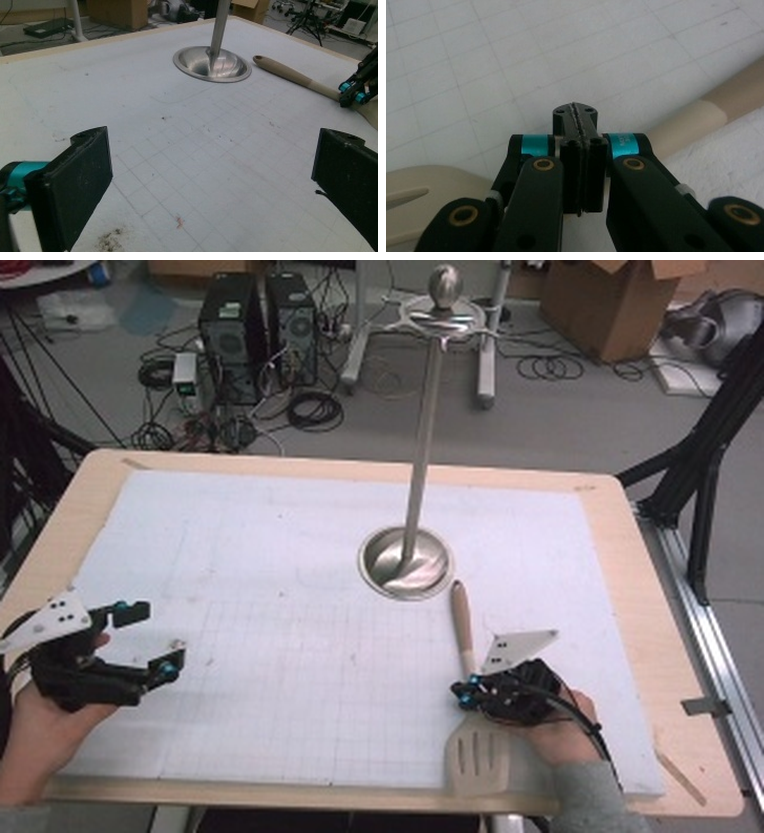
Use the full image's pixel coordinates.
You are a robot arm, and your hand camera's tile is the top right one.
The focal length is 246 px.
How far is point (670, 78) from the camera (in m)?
0.124
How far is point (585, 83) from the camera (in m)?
0.125
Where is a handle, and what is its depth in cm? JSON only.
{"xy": [753, 81], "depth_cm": 11.4}
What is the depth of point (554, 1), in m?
0.149
